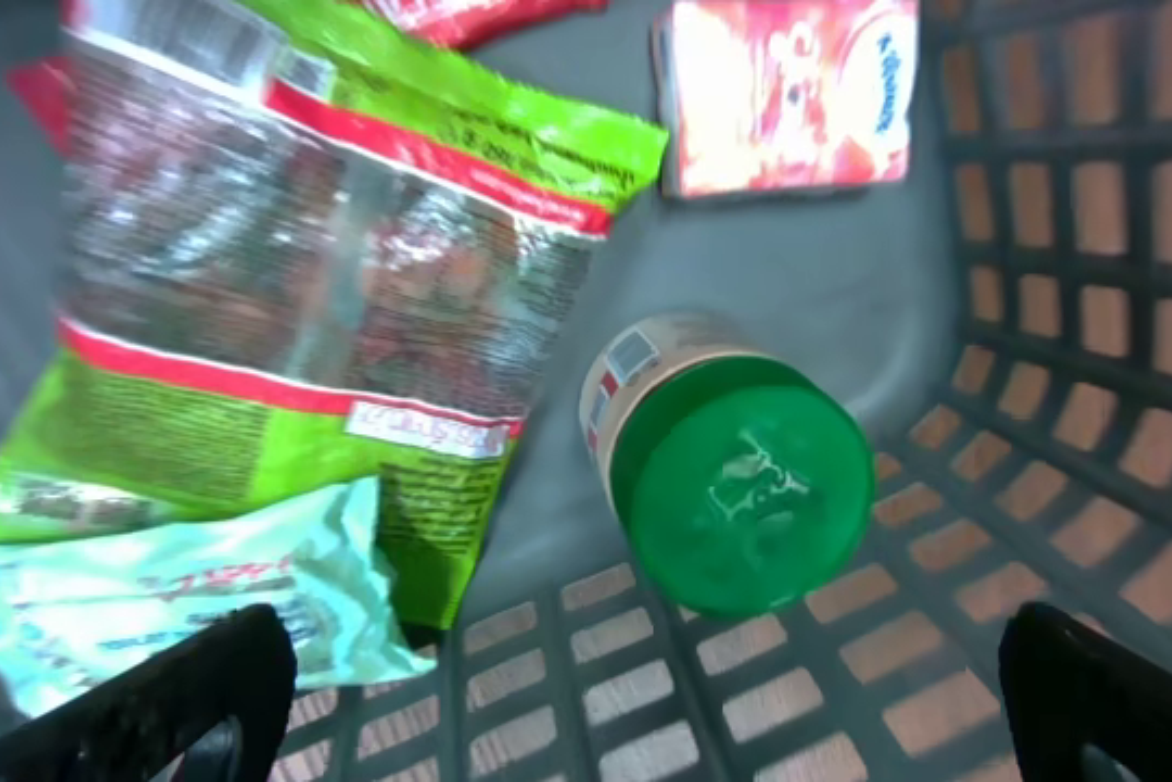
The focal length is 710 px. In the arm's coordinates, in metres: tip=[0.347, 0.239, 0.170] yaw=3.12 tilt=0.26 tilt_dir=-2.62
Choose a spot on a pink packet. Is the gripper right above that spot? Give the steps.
Pink packet: pixel (788, 98)
Spot straight below the gripper: (553, 365)
Error right in the image ≈ 0.071 m
Error up in the image ≈ 0.080 m
Image right, in the arm's axes = (cos(yaw), sin(yaw)) = (cos(3.12), sin(3.12)) = (-1.000, 0.022)
Image up, in the arm's axes = (-sin(yaw), cos(yaw)) = (-0.022, -1.000)
Move = error right * image right + error up * image up = 0.071 * (-1.000, 0.022) + 0.080 * (-0.022, -1.000) = (-0.073, -0.078) m
New position = tip + move = (0.347, 0.239) + (-0.073, -0.078) = (0.274, 0.161) m
Distance to move = sqrt((-0.073)^2 + (-0.078)^2) = 0.107 m
Lined up (within 0.02 m)? 0.107 >= 0.02, so no
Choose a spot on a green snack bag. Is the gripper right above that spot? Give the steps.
Green snack bag: pixel (328, 283)
Spot straight below the gripper: (553, 365)
Error right in the image ≈ -0.058 m
Error up in the image ≈ 0.031 m
Image right, in the arm's axes = (cos(yaw), sin(yaw)) = (cos(3.12), sin(3.12)) = (-1.000, 0.022)
Image up, in the arm's axes = (-sin(yaw), cos(yaw)) = (-0.022, -1.000)
Move = error right * image right + error up * image up = -0.058 * (-1.000, 0.022) + 0.031 * (-0.022, -1.000) = (0.057, -0.032) m
New position = tip + move = (0.347, 0.239) + (0.057, -0.032) = (0.404, 0.207) m
Distance to move = sqrt(0.057^2 + (-0.032)^2) = 0.065 m
Lined up (within 0.02 m)? 0.065 >= 0.02, so no
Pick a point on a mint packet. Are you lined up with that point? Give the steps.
Mint packet: pixel (153, 598)
Spot straight below the gripper: (553, 365)
Error right in the image ≈ -0.119 m
Error up in the image ≈ -0.060 m
Image right, in the arm's axes = (cos(yaw), sin(yaw)) = (cos(3.12), sin(3.12)) = (-1.000, 0.022)
Image up, in the arm's axes = (-sin(yaw), cos(yaw)) = (-0.022, -1.000)
Move = error right * image right + error up * image up = -0.119 * (-1.000, 0.022) + (-0.060) * (-0.022, -1.000) = (0.120, 0.057) m
New position = tip + move = (0.347, 0.239) + (0.120, 0.057) = (0.467, 0.296) m
Distance to move = sqrt(0.120^2 + 0.057^2) = 0.133 m
Lined up (within 0.02 m)? 0.133 >= 0.02, so no
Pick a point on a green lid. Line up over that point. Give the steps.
Green lid: pixel (739, 489)
Spot straight below the gripper: (553, 365)
Error right in the image ≈ 0.038 m
Error up in the image ≈ -0.015 m
Image right, in the arm's axes = (cos(yaw), sin(yaw)) = (cos(3.12), sin(3.12)) = (-1.000, 0.022)
Image up, in the arm's axes = (-sin(yaw), cos(yaw)) = (-0.022, -1.000)
Move = error right * image right + error up * image up = 0.038 * (-1.000, 0.022) + (-0.015) * (-0.022, -1.000) = (-0.038, 0.016) m
New position = tip + move = (0.347, 0.239) + (-0.038, 0.016) = (0.309, 0.255) m
Distance to move = sqrt((-0.038)^2 + 0.016^2) = 0.041 m
Lined up already (within 0.02 m)? 0.041 >= 0.02, so no
